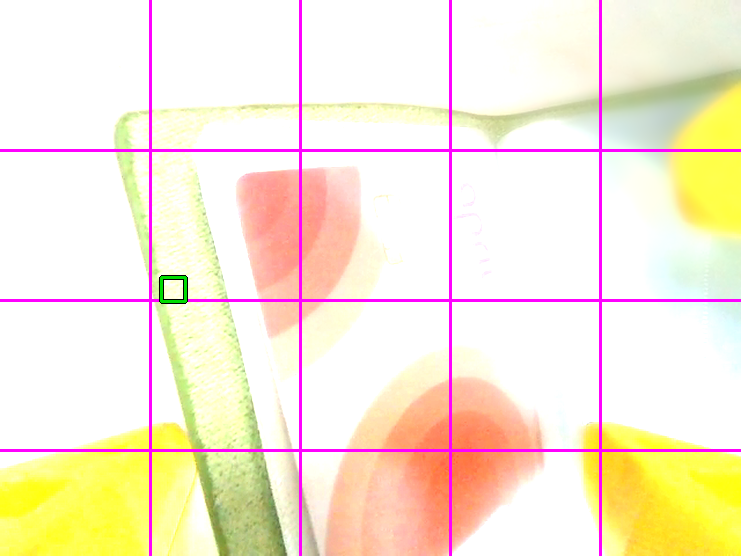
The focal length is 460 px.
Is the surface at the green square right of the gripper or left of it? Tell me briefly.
Confirmed: left.

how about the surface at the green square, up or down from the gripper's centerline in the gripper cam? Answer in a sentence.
The gripper should go up.

